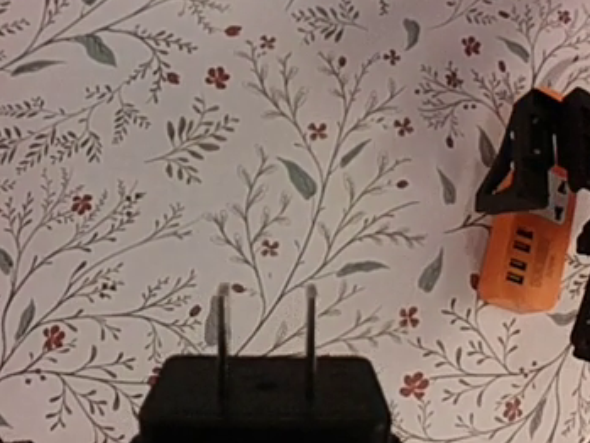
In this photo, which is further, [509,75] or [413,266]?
[509,75]

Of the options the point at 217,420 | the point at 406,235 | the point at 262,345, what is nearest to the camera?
the point at 217,420

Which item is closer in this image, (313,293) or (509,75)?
(313,293)

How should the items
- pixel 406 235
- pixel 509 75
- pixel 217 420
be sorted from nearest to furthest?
pixel 217 420, pixel 406 235, pixel 509 75

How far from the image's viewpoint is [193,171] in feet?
1.24

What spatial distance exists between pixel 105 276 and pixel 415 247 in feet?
0.68

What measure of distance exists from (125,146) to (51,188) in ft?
0.19

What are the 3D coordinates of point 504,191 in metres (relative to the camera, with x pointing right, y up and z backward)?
(0.122, 0.016, -0.320)

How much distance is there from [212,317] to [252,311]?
2.6 cm

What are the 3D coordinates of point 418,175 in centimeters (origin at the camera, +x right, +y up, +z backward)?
(8.6, 3.2, -39.7)

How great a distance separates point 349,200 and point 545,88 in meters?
0.19

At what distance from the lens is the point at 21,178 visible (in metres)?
0.36

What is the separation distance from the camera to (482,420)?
0.37 meters

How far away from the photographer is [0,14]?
1.249 ft

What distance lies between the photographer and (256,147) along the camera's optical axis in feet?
1.27

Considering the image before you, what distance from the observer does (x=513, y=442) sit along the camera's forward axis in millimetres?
370

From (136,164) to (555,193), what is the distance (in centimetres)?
28.8

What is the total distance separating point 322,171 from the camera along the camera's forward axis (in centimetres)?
38.8

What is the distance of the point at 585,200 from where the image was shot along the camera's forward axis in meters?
0.41

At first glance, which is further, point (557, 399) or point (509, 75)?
point (509, 75)

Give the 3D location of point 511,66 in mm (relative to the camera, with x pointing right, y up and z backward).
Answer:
(172, 119, -423)

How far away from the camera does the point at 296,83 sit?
1.305ft

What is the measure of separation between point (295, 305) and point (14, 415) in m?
0.20
